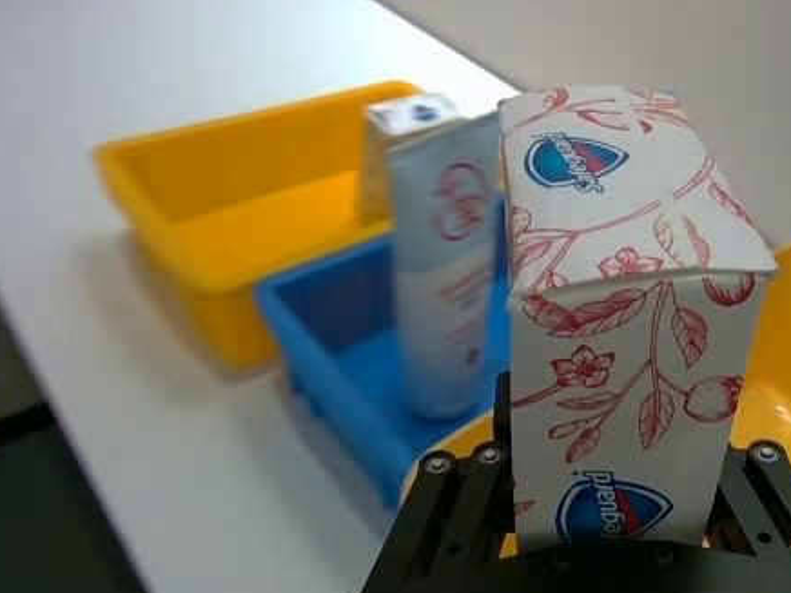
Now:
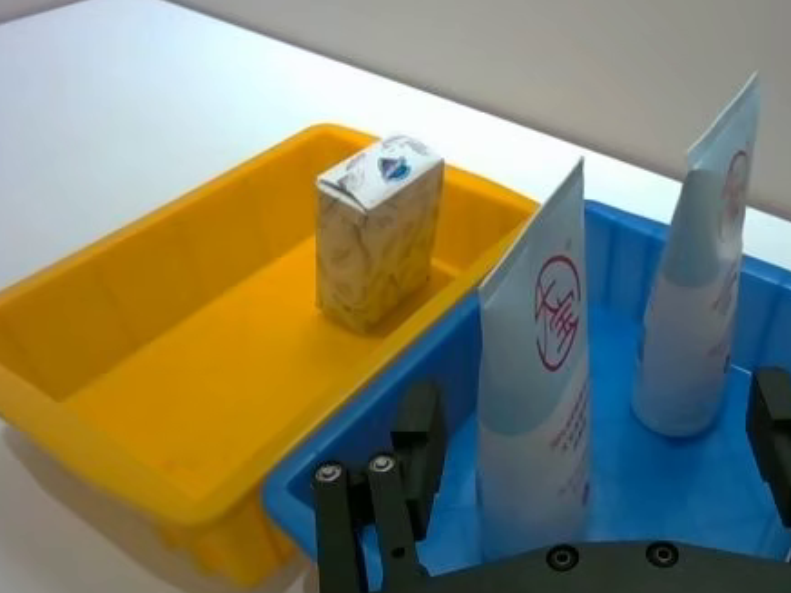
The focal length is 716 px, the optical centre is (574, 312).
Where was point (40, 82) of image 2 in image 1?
[223, 16]
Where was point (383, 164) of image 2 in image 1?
[418, 108]
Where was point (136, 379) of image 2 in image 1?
[216, 224]
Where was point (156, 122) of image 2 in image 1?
[294, 61]
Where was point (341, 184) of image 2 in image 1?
[382, 113]
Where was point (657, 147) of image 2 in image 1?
hidden
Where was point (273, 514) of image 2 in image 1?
[260, 299]
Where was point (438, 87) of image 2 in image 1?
[514, 81]
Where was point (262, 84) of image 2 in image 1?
[381, 50]
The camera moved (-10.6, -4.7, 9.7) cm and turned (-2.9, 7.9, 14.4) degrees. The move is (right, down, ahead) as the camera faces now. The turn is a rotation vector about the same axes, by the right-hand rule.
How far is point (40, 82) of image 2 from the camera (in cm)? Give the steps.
Same point in image 1: (223, 16)
Lens distortion: small
Corrected for the turn = (223, 16) rotated by (2.9, -7.9, -14.4) degrees = (5, 65)
Disparity in x = 5 - 40 = -35 px
Pixels from centre = 5 - 574 = -569 px
Depth = (focal length · move right - pixels from centre · move ahead) / disparity = (716 · (-10.6) - (-569) · 9.7) / (-35) = (-7589.6 - (-5519.3)) / (-35) = -2070.3 / (-35) = 59.2 cm
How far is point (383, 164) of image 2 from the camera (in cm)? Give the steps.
Same point in image 1: (418, 108)
Lens distortion: small
Corrected for the turn = (418, 108) rotated by (2.9, -7.9, -14.4) degrees = (254, 119)
Disparity in x = 254 - 383 = -129 px
Pixels from centre = 254 - 574 = -320 px
Depth = (focal length · move right - pixels from centre · move ahead) / disparity = (716 · (-10.6) - (-320) · 9.7) / (-129) = (-7589.6 - (-3104)) / (-129) = -4485.6 / (-129) = 34.8 cm
